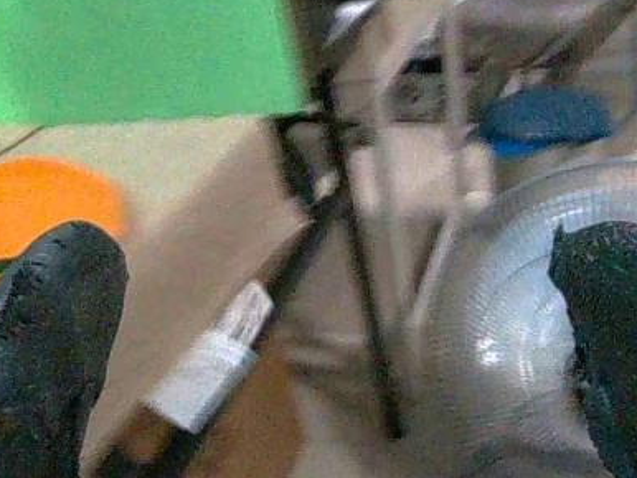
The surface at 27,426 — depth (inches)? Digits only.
2.8
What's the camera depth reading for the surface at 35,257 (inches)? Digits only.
3.2
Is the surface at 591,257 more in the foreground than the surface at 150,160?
yep
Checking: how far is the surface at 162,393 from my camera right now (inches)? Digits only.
17.6
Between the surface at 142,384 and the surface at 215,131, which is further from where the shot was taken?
surface at 215,131
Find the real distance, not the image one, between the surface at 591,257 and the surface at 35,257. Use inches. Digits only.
2.8
